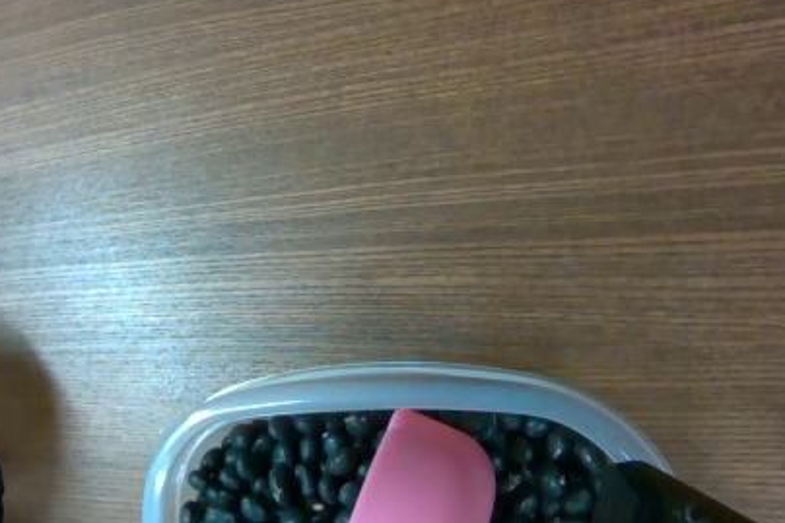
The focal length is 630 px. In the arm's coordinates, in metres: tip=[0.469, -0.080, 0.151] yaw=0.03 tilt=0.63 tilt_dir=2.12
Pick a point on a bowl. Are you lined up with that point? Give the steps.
Bowl: at (377, 385)
Going straight down, the gripper lands at: (419, 413)
Error right in the image ≈ -0.012 m
Error up in the image ≈ 0.007 m
Image right, in the arm's axes = (cos(yaw), sin(yaw)) = (cos(0.03), sin(0.03)) = (1.000, 0.030)
Image up, in the arm's axes = (-sin(yaw), cos(yaw)) = (-0.030, 1.000)
Move = error right × image right + error up × image up = -0.012 × (1.000, 0.030) + 0.007 × (-0.030, 1.000) = (-0.012, 0.007) m
Goal = tip + move = (0.469, -0.080) + (-0.012, 0.007) = (0.457, -0.073) m
Distance to move = √((-0.012)² + 0.007²) = 0.014 m
Lined up (within 0.02 m)? 0.014 < 0.02, so yes
